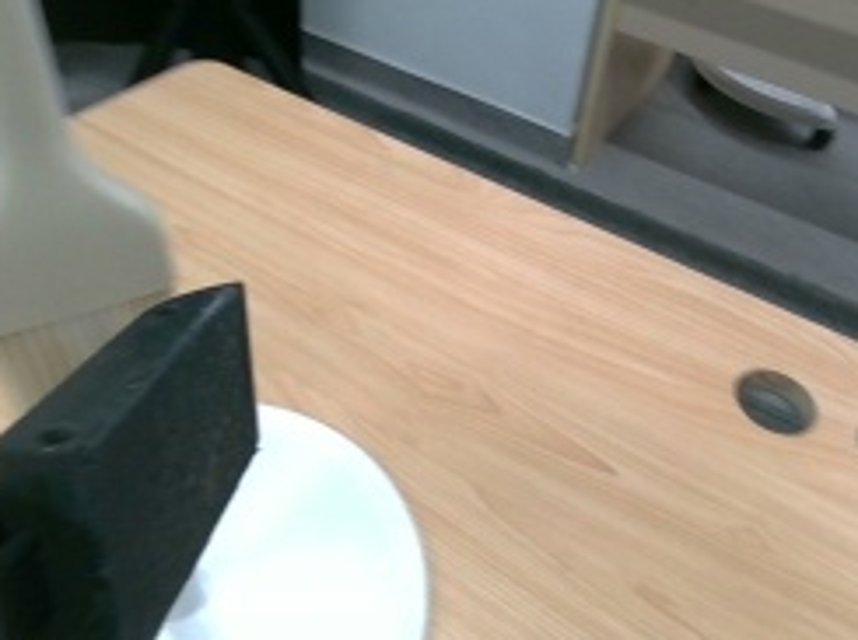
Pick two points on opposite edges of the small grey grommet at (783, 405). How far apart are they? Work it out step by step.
Actual span ≈ 4.9 cm
Endpoints: (737, 382), (815, 422)
Span in the image = sqrt((815 - 737)^2 + (422 - 382)^2) = 88 px
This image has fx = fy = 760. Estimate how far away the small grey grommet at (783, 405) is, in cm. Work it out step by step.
Distance from the camera = focal length * actual span / span in the image = 760 * 4.9 / 88 = 42.3 cm
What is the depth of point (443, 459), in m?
0.40
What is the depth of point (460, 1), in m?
1.61
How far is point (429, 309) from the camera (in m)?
0.48
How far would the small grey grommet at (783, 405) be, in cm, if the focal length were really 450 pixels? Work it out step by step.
Distance from the camera = focal length * actual span / span in the image = 450 * 4.9 / 88 = 25.1 cm
